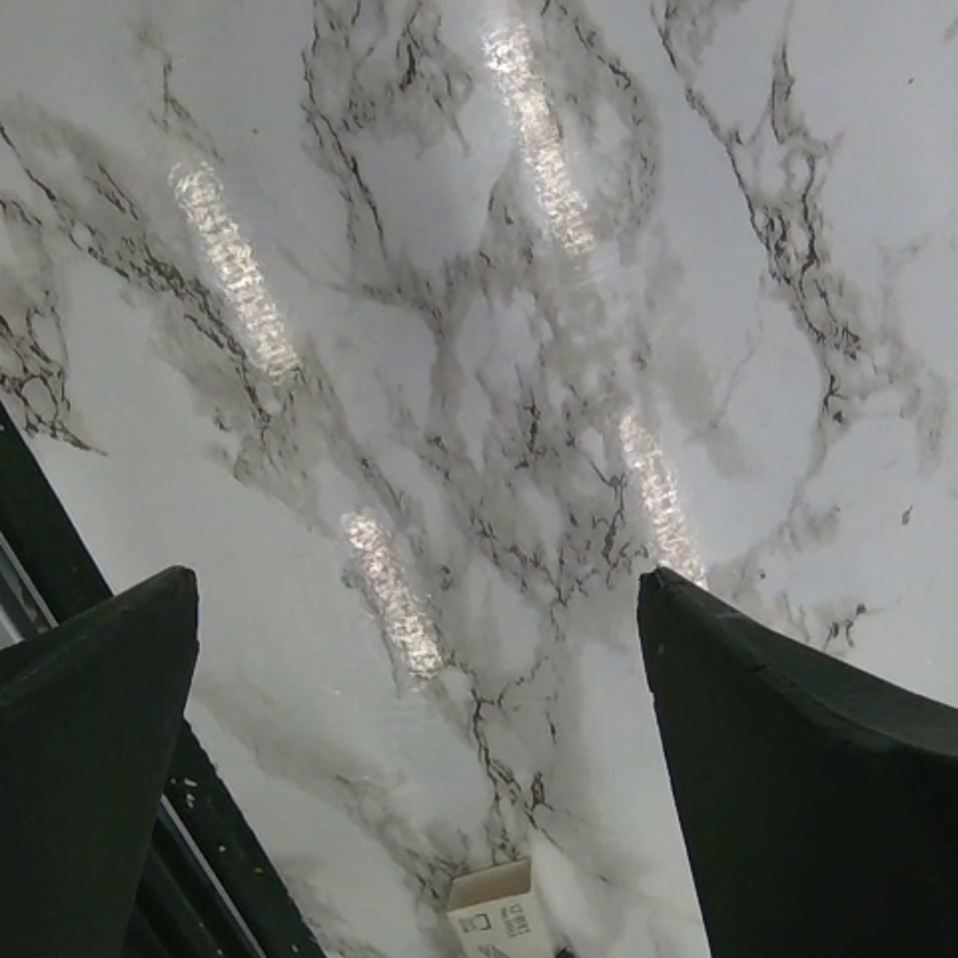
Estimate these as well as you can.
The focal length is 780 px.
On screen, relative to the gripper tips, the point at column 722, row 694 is lower.
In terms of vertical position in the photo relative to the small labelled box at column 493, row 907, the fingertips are further up.
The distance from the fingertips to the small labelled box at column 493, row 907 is 18 centimeters.
